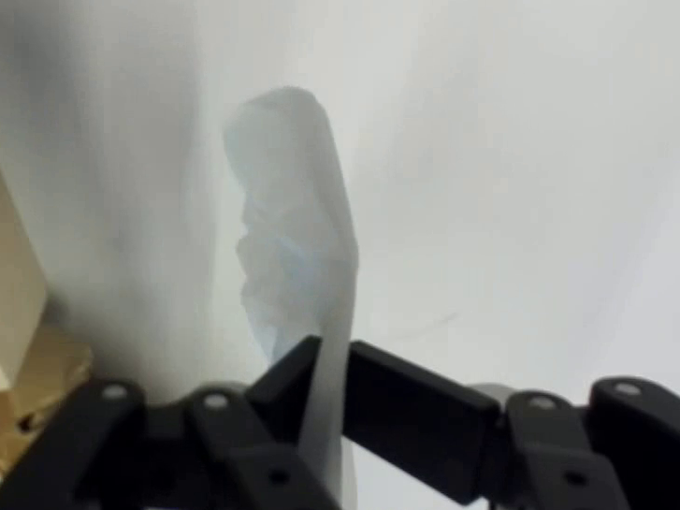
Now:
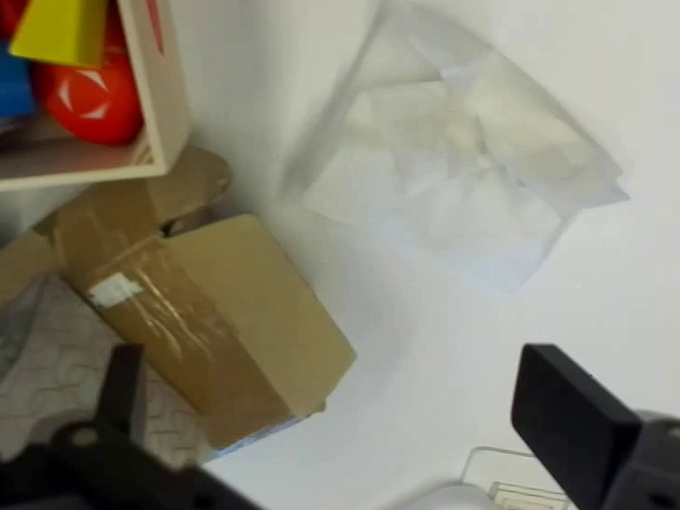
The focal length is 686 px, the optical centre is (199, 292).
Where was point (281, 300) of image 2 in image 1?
hidden
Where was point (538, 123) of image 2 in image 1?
[414, 270]
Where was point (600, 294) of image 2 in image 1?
hidden
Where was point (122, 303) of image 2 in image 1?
out of view
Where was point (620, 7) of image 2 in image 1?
[486, 159]
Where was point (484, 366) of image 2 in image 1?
[387, 486]
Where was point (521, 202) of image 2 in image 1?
[406, 342]
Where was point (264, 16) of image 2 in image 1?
[107, 183]
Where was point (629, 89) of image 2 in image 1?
[504, 234]
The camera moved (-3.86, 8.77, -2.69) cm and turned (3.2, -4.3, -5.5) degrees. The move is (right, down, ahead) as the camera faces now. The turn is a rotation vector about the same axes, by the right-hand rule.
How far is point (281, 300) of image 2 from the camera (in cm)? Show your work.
Match in image 1: hidden, so can't triangulate
Depth by eye ≈ 30.4 cm
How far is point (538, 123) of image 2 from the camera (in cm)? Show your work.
Match in image 1: (414, 270)
Lens distortion: small
Corrected for the turn = (414, 270) rotated by (-3.2, 4.3, 5.5) degrees = (471, 332)
Parallax in y = 332 - 123 = 209 px
Pixels from centre = 332 - 292 = 40 px
Depth = (focal length × move down - pixels from centre × move ahead) / parallax = (686 × 8.77 - 40 × (-2.69)) / 209 = (6016.22 - (-107.6)) / 209 = 6123.82 / 209 = 29.3 cm
